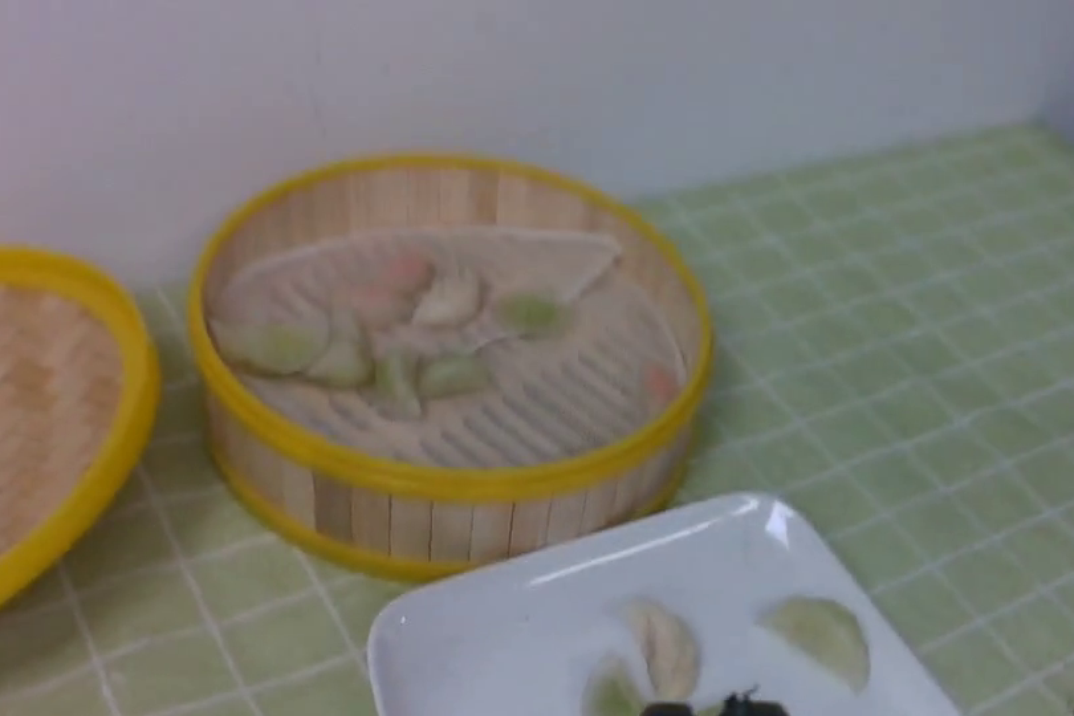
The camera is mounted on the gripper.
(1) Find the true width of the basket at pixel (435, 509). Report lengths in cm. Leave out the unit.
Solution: 25.2
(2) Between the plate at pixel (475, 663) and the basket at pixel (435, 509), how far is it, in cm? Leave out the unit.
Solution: 7.0
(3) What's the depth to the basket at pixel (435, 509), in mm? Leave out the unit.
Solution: 526
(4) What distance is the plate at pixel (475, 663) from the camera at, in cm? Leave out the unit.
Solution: 52.8
